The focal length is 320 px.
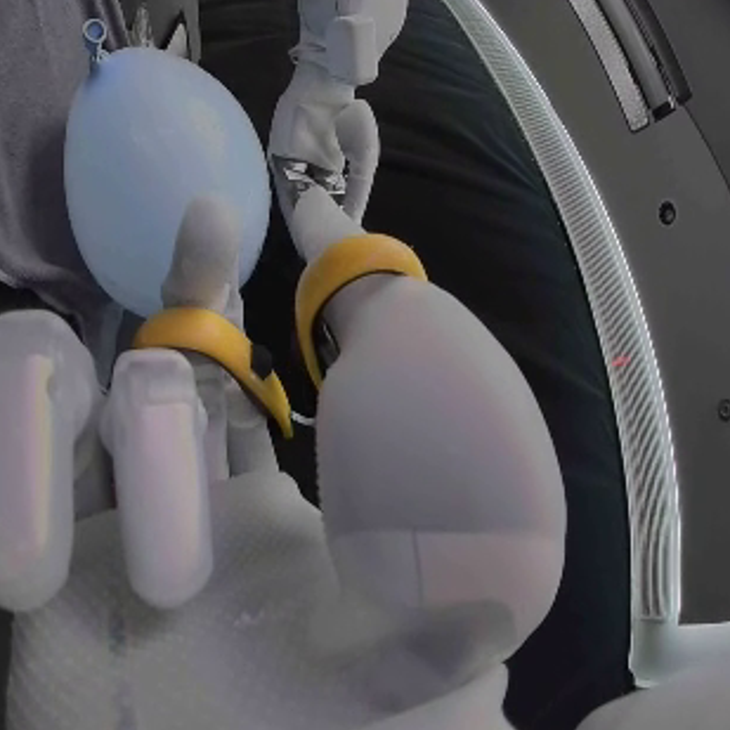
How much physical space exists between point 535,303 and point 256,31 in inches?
60.53

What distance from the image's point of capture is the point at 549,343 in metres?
1.169

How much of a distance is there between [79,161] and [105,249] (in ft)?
0.169

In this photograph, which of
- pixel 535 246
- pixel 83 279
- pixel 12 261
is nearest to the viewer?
pixel 12 261

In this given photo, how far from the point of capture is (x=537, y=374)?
43.27 inches

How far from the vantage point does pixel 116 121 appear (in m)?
0.124

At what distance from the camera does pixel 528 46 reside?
54.99 inches

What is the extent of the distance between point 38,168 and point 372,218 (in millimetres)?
930

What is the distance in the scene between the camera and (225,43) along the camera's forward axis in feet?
3.282

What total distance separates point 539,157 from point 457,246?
3.030 ft

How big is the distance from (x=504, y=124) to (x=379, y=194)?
1.085m

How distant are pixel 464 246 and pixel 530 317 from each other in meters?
0.338

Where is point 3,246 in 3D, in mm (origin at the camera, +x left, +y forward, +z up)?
(199, 94, 50)

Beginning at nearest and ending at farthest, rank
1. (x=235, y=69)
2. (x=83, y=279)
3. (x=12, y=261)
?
(x=12, y=261) < (x=83, y=279) < (x=235, y=69)

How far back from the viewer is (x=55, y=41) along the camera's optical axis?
0.104m

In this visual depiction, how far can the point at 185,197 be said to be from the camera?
16.0 cm

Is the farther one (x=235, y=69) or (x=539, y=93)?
(x=539, y=93)

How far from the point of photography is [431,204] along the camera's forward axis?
3.620 ft

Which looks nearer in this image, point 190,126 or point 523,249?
point 190,126

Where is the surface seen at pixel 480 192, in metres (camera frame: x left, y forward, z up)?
(-0.508, 1.242, 0.554)

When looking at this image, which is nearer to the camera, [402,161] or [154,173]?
[154,173]

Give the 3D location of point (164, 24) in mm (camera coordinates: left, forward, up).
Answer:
(275, 296, 413)

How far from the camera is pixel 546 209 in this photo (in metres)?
1.428
